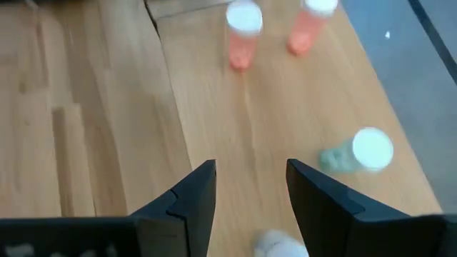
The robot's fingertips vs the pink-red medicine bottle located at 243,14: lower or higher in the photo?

The robot's fingertips are lower in the photo.

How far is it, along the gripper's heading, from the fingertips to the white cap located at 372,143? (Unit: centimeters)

About 3.6 centimeters, forward only.

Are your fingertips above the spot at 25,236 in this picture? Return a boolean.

True.

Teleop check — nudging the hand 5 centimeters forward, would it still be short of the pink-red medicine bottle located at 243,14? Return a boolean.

true

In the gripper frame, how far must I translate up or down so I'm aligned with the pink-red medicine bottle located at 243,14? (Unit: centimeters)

Move 7.5 centimeters up.

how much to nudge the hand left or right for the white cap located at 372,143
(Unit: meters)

That's 0.077 meters to the right.

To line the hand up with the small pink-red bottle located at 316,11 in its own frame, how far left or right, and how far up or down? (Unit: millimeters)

Go 52 millimeters to the right and 78 millimeters up.

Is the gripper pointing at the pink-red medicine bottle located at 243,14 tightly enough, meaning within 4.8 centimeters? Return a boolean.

false

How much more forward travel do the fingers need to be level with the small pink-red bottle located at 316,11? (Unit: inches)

3.8 inches along the approach axis.

